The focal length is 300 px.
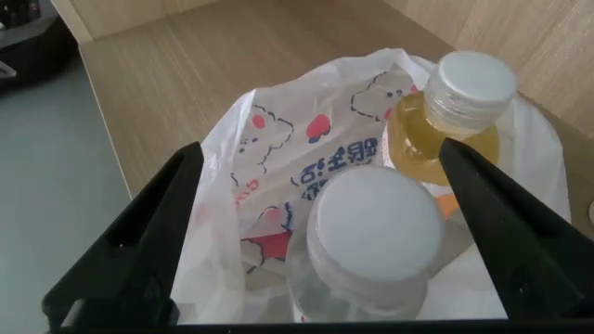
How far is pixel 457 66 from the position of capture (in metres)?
0.15

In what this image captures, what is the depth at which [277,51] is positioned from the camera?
0.43 meters

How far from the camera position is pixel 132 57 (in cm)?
43.8

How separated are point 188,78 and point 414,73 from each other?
0.29 m

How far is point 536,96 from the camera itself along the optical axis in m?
0.36

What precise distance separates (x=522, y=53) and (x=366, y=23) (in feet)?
0.69

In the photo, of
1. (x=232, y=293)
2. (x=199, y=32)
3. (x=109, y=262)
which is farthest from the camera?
(x=199, y=32)

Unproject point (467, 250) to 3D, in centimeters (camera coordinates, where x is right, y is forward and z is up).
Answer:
(12.8, 22.8, -6.3)

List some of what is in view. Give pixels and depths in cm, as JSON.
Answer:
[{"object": "yellow bottle", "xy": [460, 110], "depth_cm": 14.8}, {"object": "bag", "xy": [277, 139], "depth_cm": 24.7}]

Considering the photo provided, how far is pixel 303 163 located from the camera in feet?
0.90

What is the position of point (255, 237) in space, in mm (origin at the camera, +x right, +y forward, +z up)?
(-36, 266, -63)

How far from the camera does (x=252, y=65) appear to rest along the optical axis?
1.363 ft

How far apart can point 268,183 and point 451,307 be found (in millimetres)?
161

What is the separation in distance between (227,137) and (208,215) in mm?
53

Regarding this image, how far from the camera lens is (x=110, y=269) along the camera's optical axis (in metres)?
0.07

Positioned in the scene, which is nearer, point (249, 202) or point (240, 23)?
point (249, 202)

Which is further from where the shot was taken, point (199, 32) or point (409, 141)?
point (199, 32)

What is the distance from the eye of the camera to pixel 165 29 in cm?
47.8
